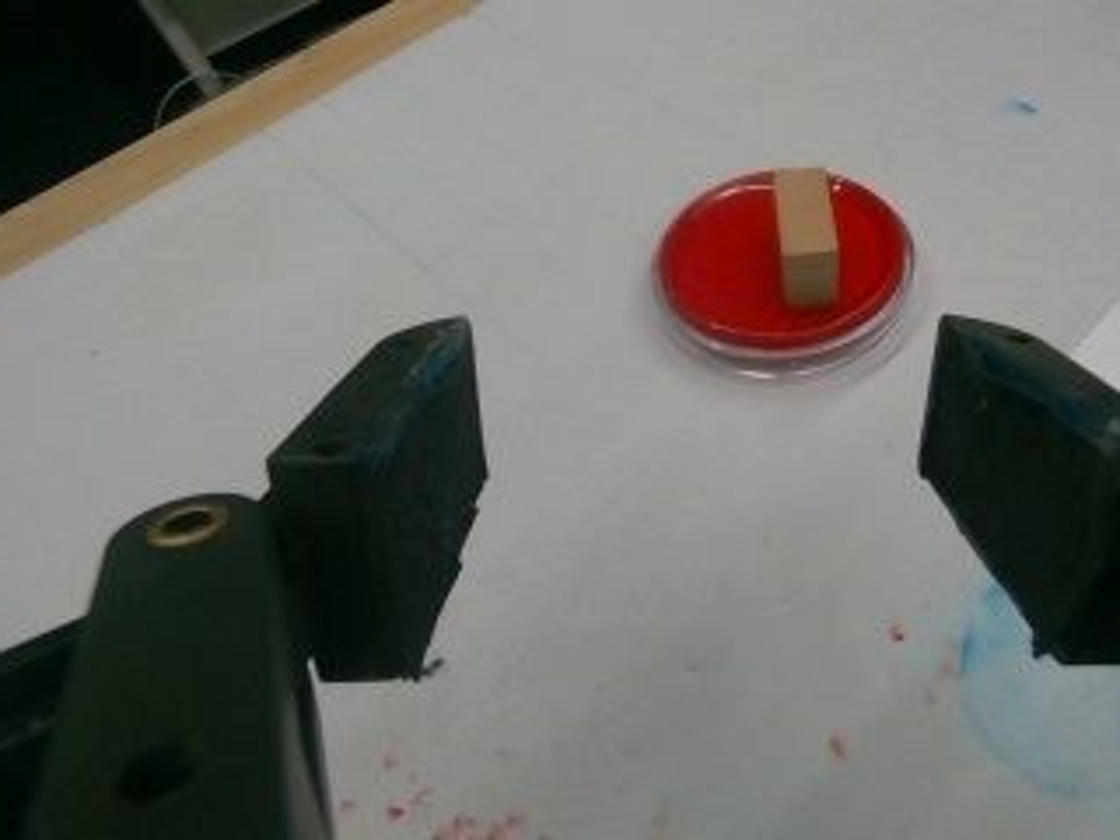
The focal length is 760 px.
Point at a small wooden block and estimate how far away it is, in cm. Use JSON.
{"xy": [803, 183], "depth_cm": 21.7}
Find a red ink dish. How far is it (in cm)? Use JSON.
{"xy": [729, 313], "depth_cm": 22.5}
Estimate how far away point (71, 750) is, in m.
0.050
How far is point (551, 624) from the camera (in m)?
0.192
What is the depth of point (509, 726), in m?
0.179
